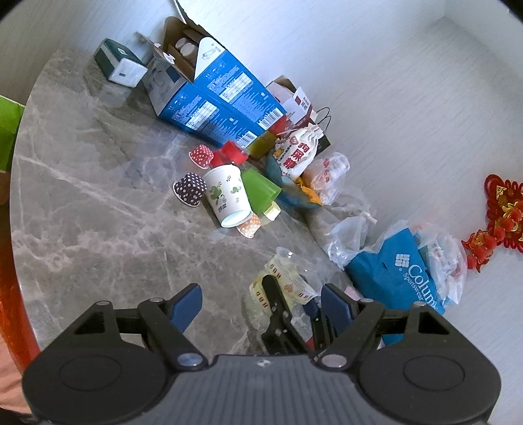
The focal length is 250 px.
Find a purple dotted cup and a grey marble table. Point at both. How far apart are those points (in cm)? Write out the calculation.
Purple dotted cup: at (190, 188), depth ≈ 33.0 cm
Grey marble table: at (98, 209), depth ≈ 20.5 cm
Difference across the image ≈ 7.4 cm
Depth difference = 33.0 - 20.5 = 12.5 cm
Total distance = √(difference across the image² + depth difference²) = √(7.4² + 12.5²) = 14.5 cm
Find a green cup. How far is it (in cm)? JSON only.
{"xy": [260, 190], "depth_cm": 49.2}
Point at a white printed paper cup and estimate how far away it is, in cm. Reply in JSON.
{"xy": [227, 199], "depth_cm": 35.6}
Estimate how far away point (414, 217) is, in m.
0.948
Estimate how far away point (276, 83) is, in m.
0.848
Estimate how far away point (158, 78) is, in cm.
45.8
